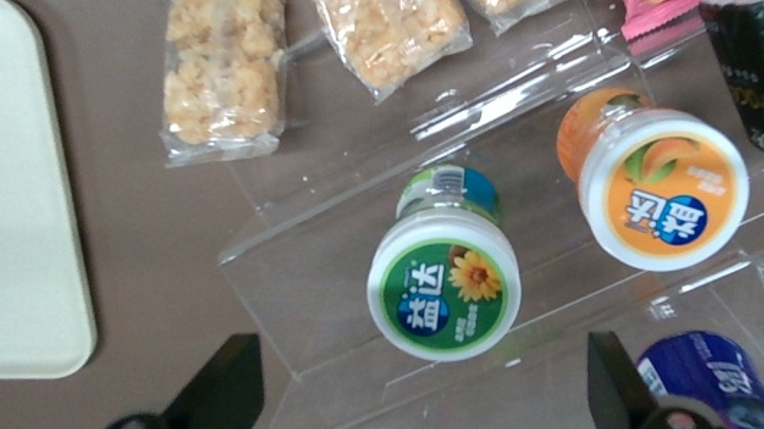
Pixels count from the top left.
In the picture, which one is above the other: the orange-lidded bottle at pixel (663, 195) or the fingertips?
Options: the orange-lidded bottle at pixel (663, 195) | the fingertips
the orange-lidded bottle at pixel (663, 195)
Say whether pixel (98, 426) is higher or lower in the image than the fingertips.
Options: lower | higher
lower
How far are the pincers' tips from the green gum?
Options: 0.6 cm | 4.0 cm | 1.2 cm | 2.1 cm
4.0 cm
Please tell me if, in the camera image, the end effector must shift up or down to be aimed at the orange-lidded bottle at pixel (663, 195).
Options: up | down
up
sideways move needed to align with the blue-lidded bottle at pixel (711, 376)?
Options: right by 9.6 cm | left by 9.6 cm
right by 9.6 cm
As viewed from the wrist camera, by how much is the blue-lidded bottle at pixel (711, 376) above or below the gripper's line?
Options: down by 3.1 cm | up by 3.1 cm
down by 3.1 cm
